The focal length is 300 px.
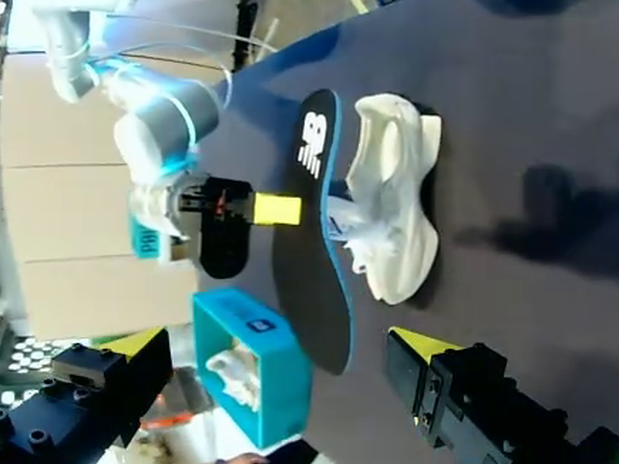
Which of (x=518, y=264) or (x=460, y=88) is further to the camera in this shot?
(x=460, y=88)

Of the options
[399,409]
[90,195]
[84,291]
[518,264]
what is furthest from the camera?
[84,291]

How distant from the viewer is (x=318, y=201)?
0.23m

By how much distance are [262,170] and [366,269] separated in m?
0.41

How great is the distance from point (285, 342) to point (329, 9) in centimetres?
178.6

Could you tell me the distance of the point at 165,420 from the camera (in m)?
2.80

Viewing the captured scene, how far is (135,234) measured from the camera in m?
1.68

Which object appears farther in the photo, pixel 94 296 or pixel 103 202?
pixel 94 296

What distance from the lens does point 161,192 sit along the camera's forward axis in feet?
1.19

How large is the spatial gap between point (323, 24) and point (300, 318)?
1.79 meters

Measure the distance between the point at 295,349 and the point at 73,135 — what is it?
2.01m

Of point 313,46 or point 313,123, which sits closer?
point 313,123

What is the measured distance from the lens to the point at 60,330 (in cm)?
185.3

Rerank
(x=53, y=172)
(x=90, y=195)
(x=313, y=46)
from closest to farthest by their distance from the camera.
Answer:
(x=313, y=46), (x=53, y=172), (x=90, y=195)

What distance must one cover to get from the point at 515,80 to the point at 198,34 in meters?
2.31

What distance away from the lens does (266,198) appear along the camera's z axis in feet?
0.81

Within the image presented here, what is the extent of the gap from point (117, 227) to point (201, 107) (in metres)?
2.04

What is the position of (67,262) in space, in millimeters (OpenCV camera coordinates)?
(-1860, 264, 1774)

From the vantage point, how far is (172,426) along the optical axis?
2892mm

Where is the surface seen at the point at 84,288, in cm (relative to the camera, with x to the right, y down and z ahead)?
(-181.7, 48.8, 192.9)

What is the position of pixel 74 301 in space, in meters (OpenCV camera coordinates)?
(-1.925, 0.607, 1.894)

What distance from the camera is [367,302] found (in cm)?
50.8

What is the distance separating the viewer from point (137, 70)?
1.405 ft
